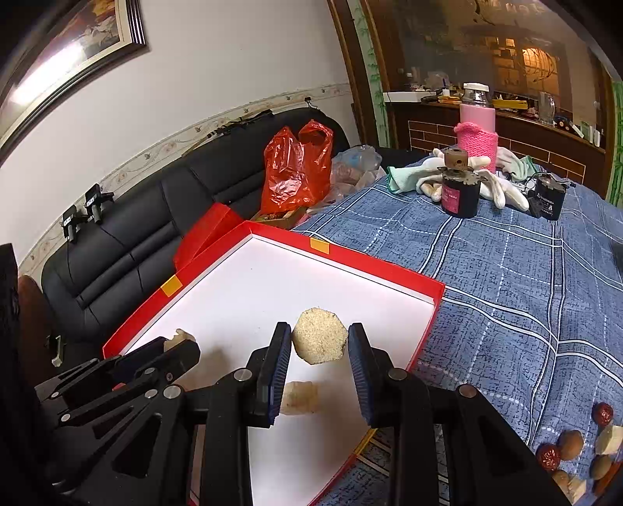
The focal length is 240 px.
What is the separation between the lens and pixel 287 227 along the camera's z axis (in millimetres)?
773

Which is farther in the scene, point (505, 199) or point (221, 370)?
point (505, 199)

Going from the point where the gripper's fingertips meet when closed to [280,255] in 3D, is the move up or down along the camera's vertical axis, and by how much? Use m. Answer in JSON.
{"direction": "up", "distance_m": 0.051}

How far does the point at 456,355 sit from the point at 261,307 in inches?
7.13

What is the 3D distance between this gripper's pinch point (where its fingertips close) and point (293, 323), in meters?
0.083

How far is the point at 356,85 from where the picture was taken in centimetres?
117.5

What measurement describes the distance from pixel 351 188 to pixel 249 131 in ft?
2.009

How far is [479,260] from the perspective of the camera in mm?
212

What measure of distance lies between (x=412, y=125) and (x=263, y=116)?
804mm

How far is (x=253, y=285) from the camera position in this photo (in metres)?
0.254

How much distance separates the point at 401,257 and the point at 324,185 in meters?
0.615

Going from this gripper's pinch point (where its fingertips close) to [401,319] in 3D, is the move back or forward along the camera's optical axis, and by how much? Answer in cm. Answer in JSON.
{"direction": "forward", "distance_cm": 5.9}

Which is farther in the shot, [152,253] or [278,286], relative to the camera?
[152,253]

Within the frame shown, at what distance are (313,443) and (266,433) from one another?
0.113 ft

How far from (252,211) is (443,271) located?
943mm

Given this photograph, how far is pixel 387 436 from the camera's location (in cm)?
12.5

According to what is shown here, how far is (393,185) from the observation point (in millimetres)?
347

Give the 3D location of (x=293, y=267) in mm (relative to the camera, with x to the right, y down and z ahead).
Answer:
(-27, -1, 264)

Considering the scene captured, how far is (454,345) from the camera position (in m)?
0.161

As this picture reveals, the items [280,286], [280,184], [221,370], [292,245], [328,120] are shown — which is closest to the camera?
[221,370]

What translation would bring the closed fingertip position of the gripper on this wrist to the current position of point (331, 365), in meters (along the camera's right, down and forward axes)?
(0.009, 0.038, 0.042)

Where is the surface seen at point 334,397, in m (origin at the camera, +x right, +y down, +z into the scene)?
(0.011, 0.092, 0.152)

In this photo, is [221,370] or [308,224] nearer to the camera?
[221,370]

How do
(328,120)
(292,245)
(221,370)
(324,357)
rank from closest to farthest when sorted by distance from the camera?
1. (324,357)
2. (221,370)
3. (292,245)
4. (328,120)

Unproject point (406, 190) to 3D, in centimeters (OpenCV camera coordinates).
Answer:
(13.6, -11.9, 33.9)

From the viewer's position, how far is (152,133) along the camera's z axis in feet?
2.690

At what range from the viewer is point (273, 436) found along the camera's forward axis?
0.441 ft
